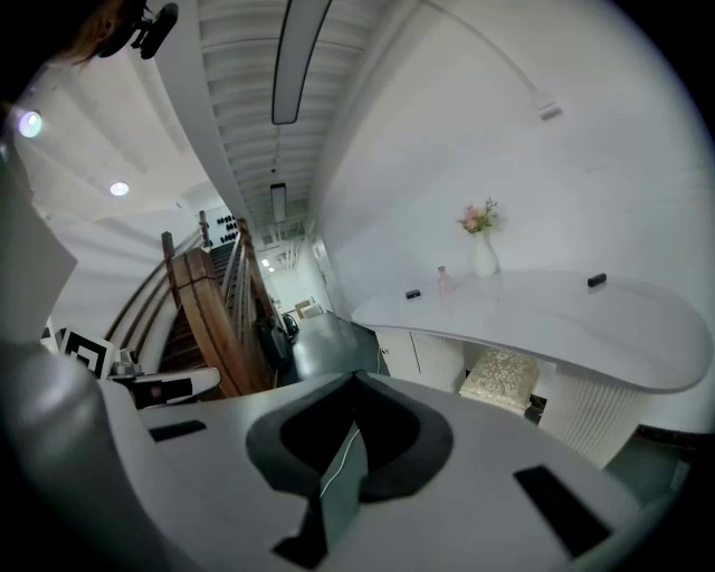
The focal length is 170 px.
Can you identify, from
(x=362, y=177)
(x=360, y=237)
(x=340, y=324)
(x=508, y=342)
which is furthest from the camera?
(x=340, y=324)

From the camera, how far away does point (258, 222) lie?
3061 mm

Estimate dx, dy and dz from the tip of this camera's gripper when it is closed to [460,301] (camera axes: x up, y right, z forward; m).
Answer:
(0.011, 0.352, 0.399)

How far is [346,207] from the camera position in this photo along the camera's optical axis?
1.707 m

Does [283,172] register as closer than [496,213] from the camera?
No

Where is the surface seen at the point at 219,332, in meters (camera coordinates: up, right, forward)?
(-0.195, -0.606, 0.614)

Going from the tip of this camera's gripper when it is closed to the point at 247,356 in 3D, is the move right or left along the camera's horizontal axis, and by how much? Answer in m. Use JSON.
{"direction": "left", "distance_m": 0.574}

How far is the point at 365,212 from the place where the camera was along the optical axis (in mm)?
1439

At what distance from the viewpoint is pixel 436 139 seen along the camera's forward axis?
0.631 meters

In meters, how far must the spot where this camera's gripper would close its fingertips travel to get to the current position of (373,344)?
2.009

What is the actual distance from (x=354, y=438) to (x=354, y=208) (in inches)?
74.14

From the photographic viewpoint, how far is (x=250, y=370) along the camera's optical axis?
72.0 centimetres

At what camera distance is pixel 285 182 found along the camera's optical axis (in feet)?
7.176

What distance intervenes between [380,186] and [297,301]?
439.5cm

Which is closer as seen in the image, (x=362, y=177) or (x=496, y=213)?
(x=496, y=213)

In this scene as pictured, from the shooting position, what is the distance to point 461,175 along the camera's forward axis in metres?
0.621

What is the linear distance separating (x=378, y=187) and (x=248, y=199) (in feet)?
7.241

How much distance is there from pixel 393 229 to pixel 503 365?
1056mm

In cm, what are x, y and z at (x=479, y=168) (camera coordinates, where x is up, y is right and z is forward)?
(51.4, 52.7, 53.3)

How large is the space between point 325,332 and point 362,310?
245.8 cm

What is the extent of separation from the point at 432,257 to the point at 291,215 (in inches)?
118.48

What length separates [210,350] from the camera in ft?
1.942

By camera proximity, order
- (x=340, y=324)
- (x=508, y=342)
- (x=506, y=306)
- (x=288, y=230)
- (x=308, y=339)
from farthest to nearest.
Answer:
(x=288, y=230) → (x=340, y=324) → (x=308, y=339) → (x=506, y=306) → (x=508, y=342)

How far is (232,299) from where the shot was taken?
1.136 m

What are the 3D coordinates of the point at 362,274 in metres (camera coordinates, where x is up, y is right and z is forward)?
(0.161, 0.070, 1.927)

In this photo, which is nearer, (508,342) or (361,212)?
(508,342)

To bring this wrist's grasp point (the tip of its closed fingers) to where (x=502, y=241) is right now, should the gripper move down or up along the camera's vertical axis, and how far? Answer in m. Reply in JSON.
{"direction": "up", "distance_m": 0.252}
